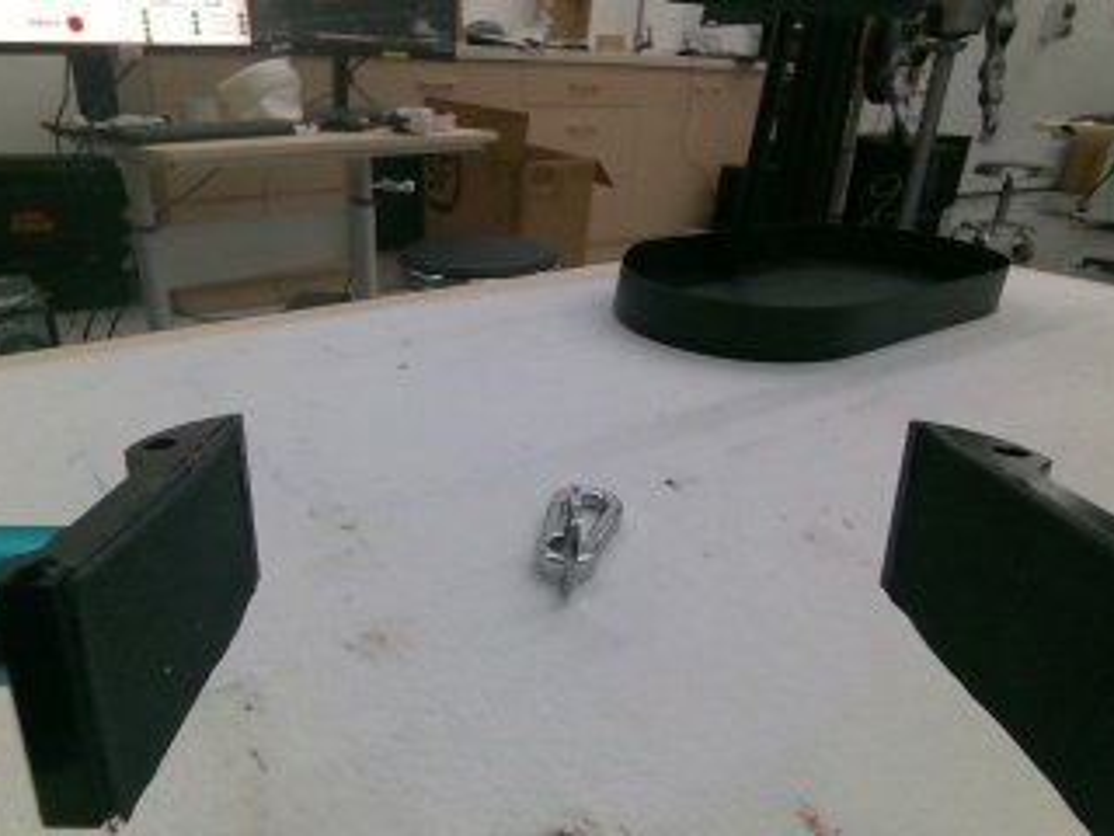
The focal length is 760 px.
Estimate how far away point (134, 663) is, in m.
0.067
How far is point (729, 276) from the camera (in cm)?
53.0
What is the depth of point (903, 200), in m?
3.315
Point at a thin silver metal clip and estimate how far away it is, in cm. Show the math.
Position in the image: (583, 513)
Edges: (543, 521), (601, 553)
Apparent span = sqrt((601 - 543)**2 + (553 - 521)**2) = 66 px
True span ~ 2.0 cm
Depth = focal length * true span / apparent span = 760 * 2.0 / 66 = 23.0 cm
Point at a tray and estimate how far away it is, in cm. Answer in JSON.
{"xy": [746, 308], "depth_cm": 37.6}
